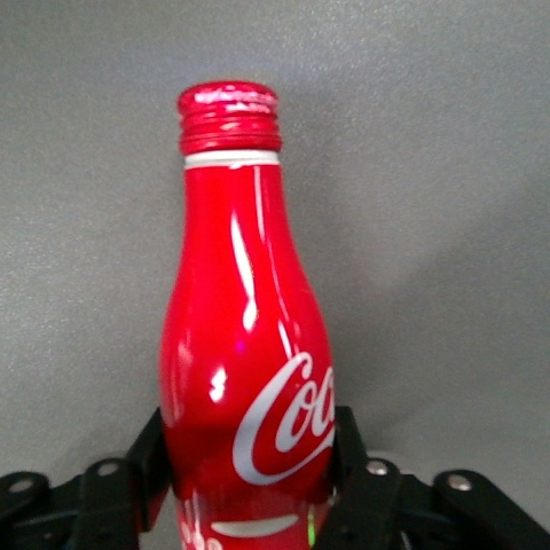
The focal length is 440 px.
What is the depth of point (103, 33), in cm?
14.6
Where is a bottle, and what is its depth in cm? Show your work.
Location: (246, 406)
Edges: (166, 315), (320, 315)
Apparent size = 320 - 166 = 154 px
True size ~ 4.1 cm
Depth = focal length * true size / apparent size = 440 * 4.1 / 154 = 11.7 cm
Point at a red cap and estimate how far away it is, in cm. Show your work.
Location: (227, 114)
Edges: (182, 118), (277, 114)
Apparent size = sqrt((277 - 182)**2 + (118 - 114)**2) = 95 px
True size ~ 2.5 cm
Depth = focal length * true size / apparent size = 440 * 2.5 / 95 = 11.6 cm
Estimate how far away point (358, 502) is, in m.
0.090
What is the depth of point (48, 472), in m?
0.167
